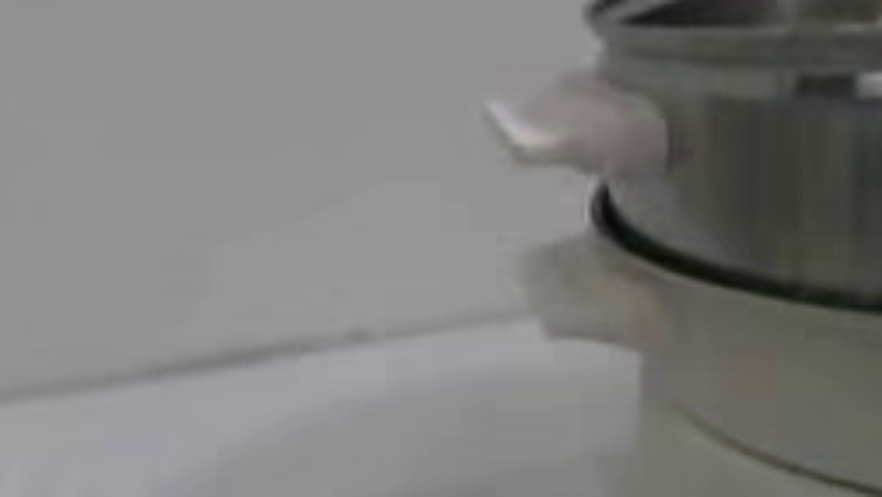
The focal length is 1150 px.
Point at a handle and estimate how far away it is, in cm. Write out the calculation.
Pixel: (596, 127)
Edge pixels: (495, 126), (666, 126)
Size in the image = 666 - 495 = 171 px
Real size ≈ 5.4 cm
Depth = focal length × real size / size in the image = 1150 × 5.4 / 171 = 36.3 cm
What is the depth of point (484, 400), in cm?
63.8
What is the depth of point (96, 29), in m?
0.69
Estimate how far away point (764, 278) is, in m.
0.32
